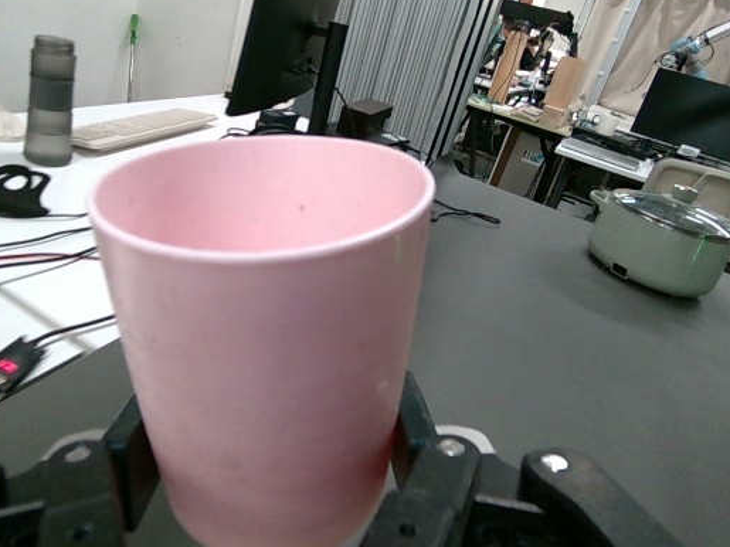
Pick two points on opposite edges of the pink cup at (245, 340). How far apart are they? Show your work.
Physical span: about 5.5 cm
Edge pixels: (122, 340), (410, 340)
Apparent span = 410 - 122 = 288 px
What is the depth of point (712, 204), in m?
1.978
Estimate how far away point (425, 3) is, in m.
2.486
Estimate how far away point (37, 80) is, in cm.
89.8
